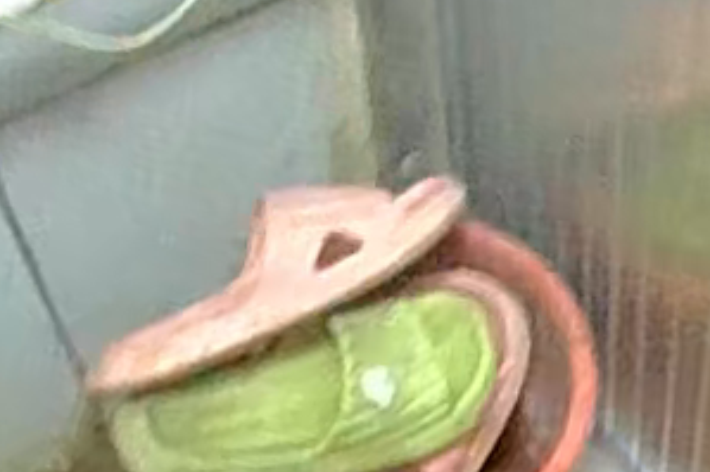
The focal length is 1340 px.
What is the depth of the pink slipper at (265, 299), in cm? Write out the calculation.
Edge pixels: (89, 374), (467, 194)
Physical size across the line of sight ~ 24.8 cm
Size in the image = sqrt((467 - 89)**2 + (374 - 194)**2) = 419 px
Depth = focal length * physical size / size in the image = 1340 * 24.8 / 419 = 79.3 cm
